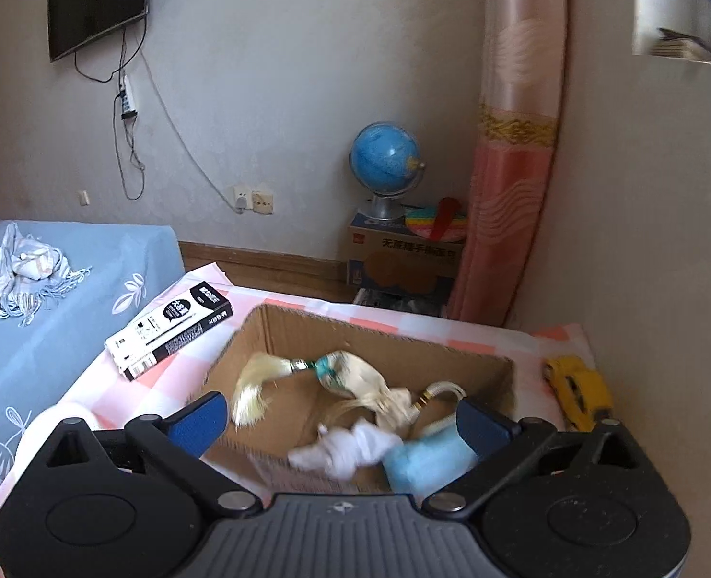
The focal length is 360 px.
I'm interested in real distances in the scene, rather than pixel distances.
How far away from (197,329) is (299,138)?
0.930 metres

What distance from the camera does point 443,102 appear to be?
0.946 meters

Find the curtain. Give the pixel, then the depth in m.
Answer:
(509,178), 0.641 m

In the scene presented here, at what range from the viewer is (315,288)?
4.408 ft

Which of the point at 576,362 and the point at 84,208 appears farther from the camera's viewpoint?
the point at 84,208

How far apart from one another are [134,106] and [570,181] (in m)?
1.536

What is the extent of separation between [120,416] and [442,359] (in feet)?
1.046

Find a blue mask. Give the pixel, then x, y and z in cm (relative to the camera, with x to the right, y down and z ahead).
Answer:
(423, 458), at (4.8, 11.8, 22.7)

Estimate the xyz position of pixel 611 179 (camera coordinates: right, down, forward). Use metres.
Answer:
(0.337, -0.151, 0.367)

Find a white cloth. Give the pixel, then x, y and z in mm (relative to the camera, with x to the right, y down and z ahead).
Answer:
(351,446), at (-3, 116, 247)

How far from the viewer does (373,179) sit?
955 mm

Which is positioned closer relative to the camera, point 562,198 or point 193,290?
point 193,290

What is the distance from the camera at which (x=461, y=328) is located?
0.401 meters

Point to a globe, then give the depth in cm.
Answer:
[387,154], 89.6 cm

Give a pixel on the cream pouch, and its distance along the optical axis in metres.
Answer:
(355, 374), 0.267 metres

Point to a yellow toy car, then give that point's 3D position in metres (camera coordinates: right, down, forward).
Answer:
(578, 389), at (0.213, 0.090, 0.280)

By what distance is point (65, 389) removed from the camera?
53.8cm

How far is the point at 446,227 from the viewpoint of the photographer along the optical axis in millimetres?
984

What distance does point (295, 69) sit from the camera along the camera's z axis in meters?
0.981

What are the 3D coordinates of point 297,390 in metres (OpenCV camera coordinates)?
(-0.053, 0.093, 0.315)

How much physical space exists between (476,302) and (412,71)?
69.5 cm

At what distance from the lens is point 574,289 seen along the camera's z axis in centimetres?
46.5

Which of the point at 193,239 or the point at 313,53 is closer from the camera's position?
the point at 313,53
